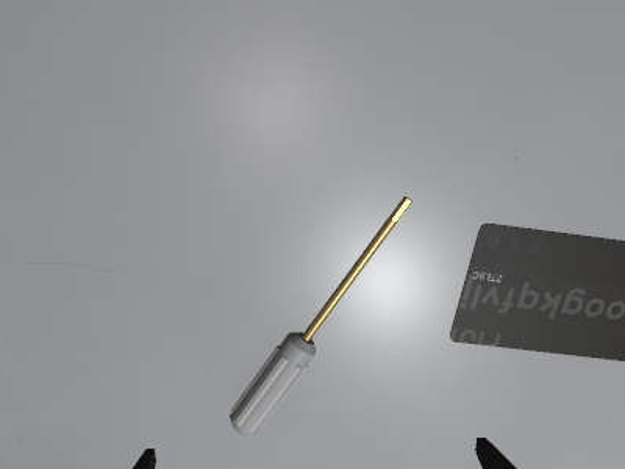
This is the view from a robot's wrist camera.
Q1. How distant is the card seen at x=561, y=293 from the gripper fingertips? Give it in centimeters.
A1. 14.3

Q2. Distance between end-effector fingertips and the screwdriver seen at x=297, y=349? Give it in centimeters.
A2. 7.6

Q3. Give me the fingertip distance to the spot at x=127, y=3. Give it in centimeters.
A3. 16.1

